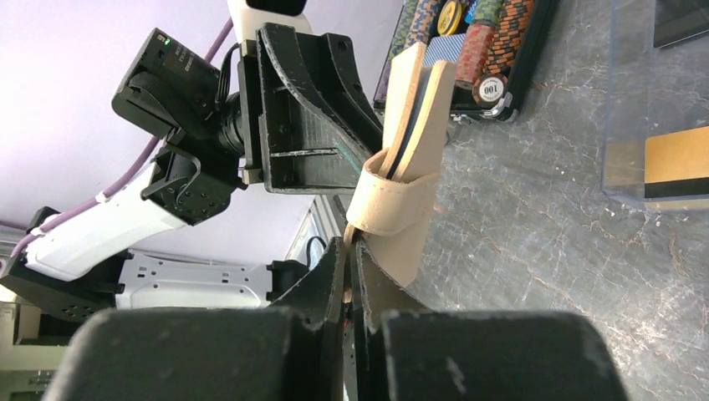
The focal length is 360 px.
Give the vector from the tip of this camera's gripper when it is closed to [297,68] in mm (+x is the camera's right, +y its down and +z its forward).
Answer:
(-31, -94, 58)

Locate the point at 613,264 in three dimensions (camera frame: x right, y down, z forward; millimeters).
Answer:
(206, 49, 283)

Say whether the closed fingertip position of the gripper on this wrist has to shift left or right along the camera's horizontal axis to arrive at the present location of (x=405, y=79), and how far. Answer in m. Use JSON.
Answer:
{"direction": "right", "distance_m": 0.019}

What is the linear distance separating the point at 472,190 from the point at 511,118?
0.09 m

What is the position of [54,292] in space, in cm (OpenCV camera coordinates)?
(-33.2, 10.1, 39.8)

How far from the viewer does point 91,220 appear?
358 mm

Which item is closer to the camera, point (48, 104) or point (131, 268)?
point (131, 268)

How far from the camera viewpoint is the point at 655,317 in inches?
9.95

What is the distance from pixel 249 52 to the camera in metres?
0.22

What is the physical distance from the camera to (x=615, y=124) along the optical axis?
305mm

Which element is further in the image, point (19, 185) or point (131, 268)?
point (19, 185)

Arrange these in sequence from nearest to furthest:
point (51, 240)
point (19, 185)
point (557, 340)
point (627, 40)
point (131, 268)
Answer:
1. point (557, 340)
2. point (627, 40)
3. point (51, 240)
4. point (131, 268)
5. point (19, 185)

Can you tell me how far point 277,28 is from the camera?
211 mm

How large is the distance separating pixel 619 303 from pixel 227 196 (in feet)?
1.09

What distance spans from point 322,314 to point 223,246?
84.0 cm

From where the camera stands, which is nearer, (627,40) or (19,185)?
(627,40)

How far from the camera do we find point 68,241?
1.211ft

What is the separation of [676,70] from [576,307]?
0.659 ft

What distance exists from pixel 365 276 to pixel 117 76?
2.190ft

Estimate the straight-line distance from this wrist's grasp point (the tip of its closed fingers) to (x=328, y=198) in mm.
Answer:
649

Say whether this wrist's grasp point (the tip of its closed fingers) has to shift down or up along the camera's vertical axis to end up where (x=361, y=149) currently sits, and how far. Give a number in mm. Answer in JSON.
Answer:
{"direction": "up", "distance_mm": 44}

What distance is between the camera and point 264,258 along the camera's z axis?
91.2cm

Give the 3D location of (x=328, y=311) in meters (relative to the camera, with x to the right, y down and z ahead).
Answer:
(-0.005, 0.022, 0.074)

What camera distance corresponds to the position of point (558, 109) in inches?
14.01

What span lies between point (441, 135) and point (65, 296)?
47.2 centimetres

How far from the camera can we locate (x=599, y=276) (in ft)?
0.95

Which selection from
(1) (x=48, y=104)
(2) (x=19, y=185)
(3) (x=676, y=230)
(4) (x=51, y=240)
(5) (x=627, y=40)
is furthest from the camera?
(2) (x=19, y=185)
